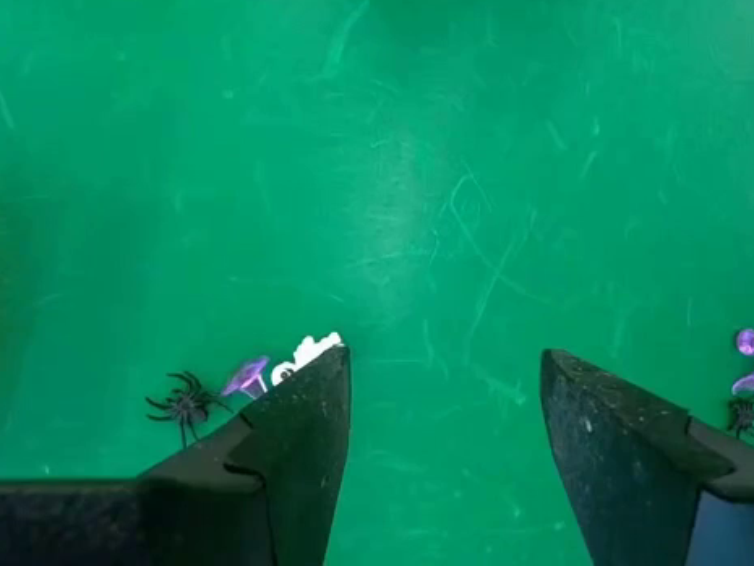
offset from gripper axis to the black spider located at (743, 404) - right by 19 centimeters, down by 12 centimeters
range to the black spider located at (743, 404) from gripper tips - 27 centimeters
